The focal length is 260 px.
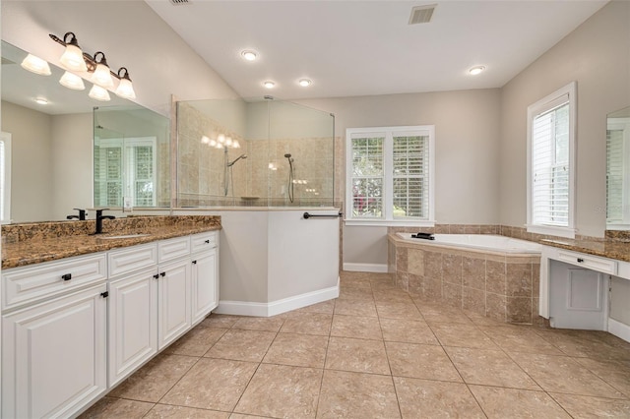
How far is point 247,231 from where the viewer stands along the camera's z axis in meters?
2.54

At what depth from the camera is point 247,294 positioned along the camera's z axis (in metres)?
2.56

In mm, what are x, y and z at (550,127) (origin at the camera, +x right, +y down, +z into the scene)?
(2702, -942, 3016)

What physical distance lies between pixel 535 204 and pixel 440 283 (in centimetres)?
163

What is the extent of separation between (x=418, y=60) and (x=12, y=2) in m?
3.49

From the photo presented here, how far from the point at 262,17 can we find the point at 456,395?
3.30 meters

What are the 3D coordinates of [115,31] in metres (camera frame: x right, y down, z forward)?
(-1.57, -1.40, 2.07)

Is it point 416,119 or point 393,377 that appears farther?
point 416,119

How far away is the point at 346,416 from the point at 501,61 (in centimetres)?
405

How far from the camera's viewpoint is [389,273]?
4.14 metres

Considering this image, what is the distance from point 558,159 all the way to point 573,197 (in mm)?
499

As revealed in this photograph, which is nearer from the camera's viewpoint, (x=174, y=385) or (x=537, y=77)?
(x=174, y=385)

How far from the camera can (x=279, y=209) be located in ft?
8.61

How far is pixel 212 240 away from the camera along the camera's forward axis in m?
2.41

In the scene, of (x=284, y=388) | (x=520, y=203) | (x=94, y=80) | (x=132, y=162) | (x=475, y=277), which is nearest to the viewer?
(x=284, y=388)

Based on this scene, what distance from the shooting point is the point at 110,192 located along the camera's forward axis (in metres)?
2.01

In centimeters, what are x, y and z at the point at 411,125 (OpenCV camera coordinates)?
(153, -132, 414)

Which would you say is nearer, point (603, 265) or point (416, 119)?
point (603, 265)

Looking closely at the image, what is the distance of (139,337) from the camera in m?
1.56

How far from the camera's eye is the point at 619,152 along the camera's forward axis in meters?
2.22

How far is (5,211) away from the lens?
1375 mm

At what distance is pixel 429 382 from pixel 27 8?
3243 mm

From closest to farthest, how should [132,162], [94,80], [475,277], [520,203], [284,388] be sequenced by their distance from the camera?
[284,388] → [94,80] → [132,162] → [475,277] → [520,203]
